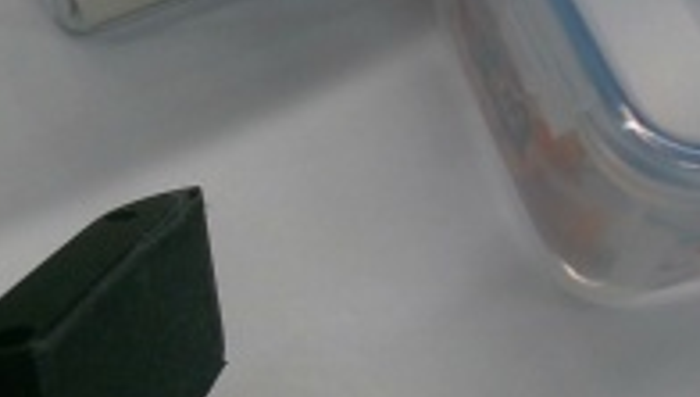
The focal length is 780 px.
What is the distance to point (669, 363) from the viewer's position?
0.17 meters

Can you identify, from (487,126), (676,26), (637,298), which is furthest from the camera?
(487,126)

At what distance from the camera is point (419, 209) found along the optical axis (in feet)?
0.64

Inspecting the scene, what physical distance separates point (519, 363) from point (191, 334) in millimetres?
97

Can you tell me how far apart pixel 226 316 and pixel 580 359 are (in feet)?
0.27

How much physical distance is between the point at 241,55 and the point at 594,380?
0.13m

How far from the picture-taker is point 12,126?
0.21m

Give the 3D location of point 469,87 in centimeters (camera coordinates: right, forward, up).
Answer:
(3.4, 21.7, 3.1)

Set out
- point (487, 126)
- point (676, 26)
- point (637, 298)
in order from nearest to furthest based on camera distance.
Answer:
point (676, 26) < point (637, 298) < point (487, 126)

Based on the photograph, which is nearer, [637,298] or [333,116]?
[637,298]

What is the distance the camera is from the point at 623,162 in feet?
0.44

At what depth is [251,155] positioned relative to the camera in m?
0.20

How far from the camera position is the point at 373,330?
17.8 centimetres

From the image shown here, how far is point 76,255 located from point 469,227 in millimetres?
120

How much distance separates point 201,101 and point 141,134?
18mm

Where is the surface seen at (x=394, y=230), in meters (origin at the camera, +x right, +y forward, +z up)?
(0.012, 0.192, -0.008)

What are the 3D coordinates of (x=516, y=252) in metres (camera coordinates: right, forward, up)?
(0.041, 0.189, -0.013)

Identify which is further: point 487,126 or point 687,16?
point 487,126

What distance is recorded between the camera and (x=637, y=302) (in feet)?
0.59

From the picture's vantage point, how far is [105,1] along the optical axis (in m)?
0.22

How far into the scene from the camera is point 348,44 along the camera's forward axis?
226mm

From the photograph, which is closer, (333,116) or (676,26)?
(676,26)
